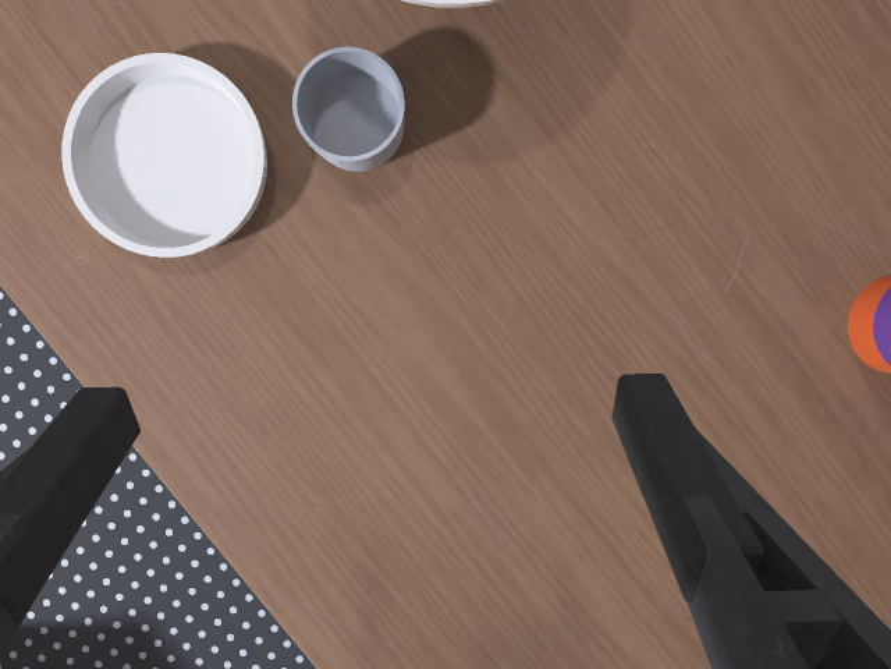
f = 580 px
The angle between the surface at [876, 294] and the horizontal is 89 deg.
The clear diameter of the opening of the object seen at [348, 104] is 0.04 meters.
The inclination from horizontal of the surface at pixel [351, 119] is 0 deg.
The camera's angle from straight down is 3 deg.
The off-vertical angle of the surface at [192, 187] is 90 deg.
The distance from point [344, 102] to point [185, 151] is 0.07 meters.
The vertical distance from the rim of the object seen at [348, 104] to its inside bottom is 0.02 meters.
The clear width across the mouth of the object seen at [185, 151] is 0.07 meters.
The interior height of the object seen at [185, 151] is 0.01 meters.
